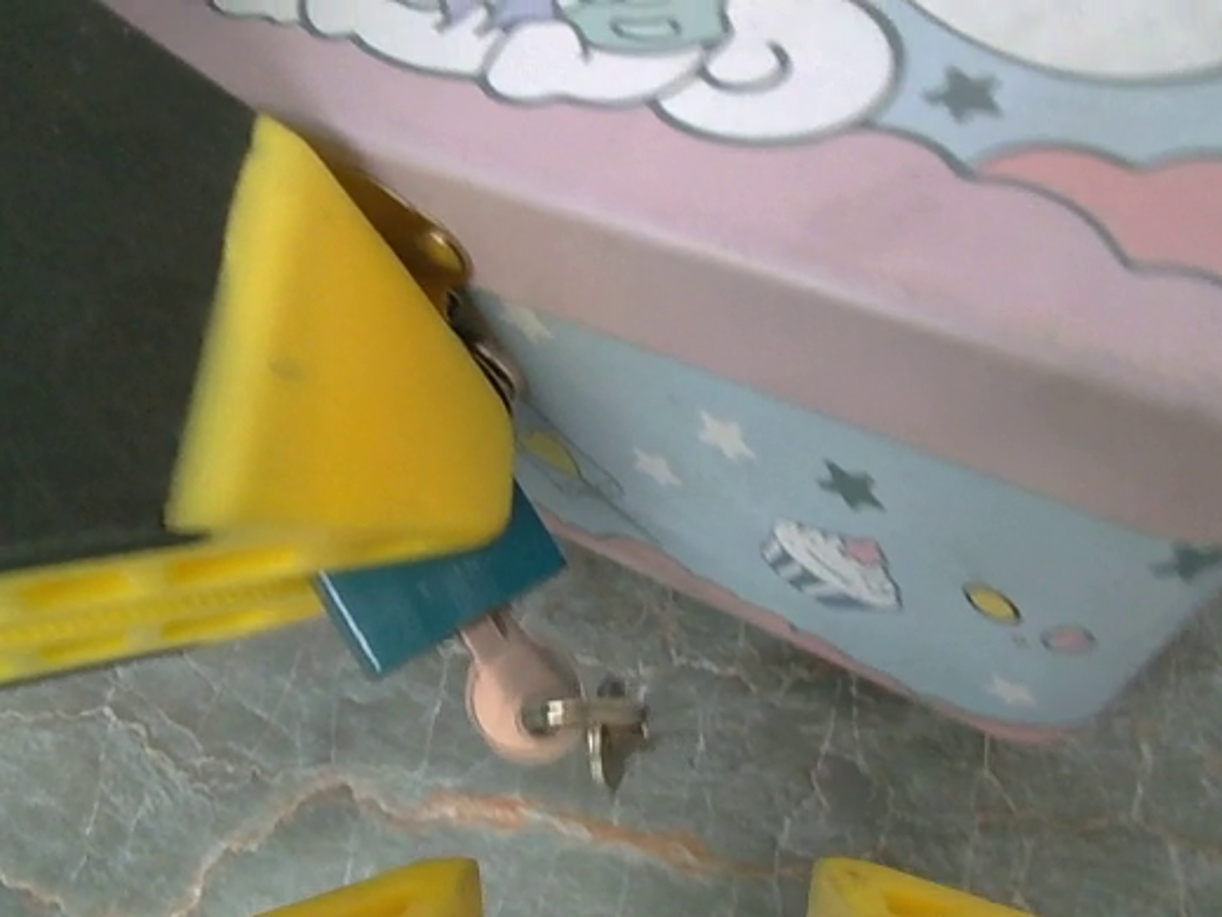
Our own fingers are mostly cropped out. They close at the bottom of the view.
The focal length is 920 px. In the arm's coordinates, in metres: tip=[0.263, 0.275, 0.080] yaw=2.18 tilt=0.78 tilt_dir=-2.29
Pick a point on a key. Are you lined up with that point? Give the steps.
Key: at (518, 701)
Spot straight below the gripper: (736, 877)
Error right in the picture ≈ -0.013 m
Error up in the picture ≈ 0.020 m
Picture right, in the arm's axes = (cos(yaw), sin(yaw)) = (cos(2.18), sin(2.18)) = (-0.572, 0.820)
Picture up, in the arm's axes = (-sin(yaw), cos(yaw)) = (-0.820, -0.572)
Move = error right × picture right + error up × picture up = -0.013 × (-0.572, 0.820) + 0.020 × (-0.820, -0.572) = (-0.009, -0.022) m
Goal = tip + move = (0.263, 0.275) + (-0.009, -0.022) = (0.254, 0.253) m
Distance to move = √((-0.009)² + (-0.022)²) = 0.024 m
Lined up (within 0.02 m)? 0.024 ≥ 0.02, so no
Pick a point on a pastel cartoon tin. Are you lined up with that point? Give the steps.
Pastel cartoon tin: at (917, 283)
Spot straight below the gripper: (736, 877)
Error right in the picture ≈ 0.028 m
Error up in the picture ≈ 0.040 m
Picture right, in the arm's axes = (cos(yaw), sin(yaw)) = (cos(2.18), sin(2.18)) = (-0.572, 0.820)
Picture up, in the arm's axes = (-sin(yaw), cos(yaw)) = (-0.820, -0.572)
Move = error right × picture right + error up × picture up = 0.028 × (-0.572, 0.820) + 0.040 × (-0.820, -0.572) = (-0.049, 0.000) m
Goal = tip + move = (0.263, 0.275) + (-0.049, 0.000) = (0.214, 0.275) m
Distance to move = √((-0.049)² + 0.000²) = 0.049 m
Lined up (within 0.02 m)? 0.049 ≥ 0.02, so no
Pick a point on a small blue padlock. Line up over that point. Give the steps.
Small blue padlock: at (442, 603)
Spot straight below the gripper: (736, 877)
Error right in the picture ≈ -0.019 m
Error up in the picture ≈ 0.029 m
Picture right, in the arm's axes = (cos(yaw), sin(yaw)) = (cos(2.18), sin(2.18)) = (-0.572, 0.820)
Picture up, in the arm's axes = (-sin(yaw), cos(yaw)) = (-0.820, -0.572)
Move = error right × picture right + error up × picture up = -0.019 × (-0.572, 0.820) + 0.029 × (-0.820, -0.572) = (-0.013, -0.032) m
Goal = tip + move = (0.263, 0.275) + (-0.013, -0.032) = (0.250, 0.243) m
Distance to move = √((-0.013)² + (-0.032)²) = 0.035 m
Lined up already (within 0.02 m)? 0.035 ≥ 0.02, so no
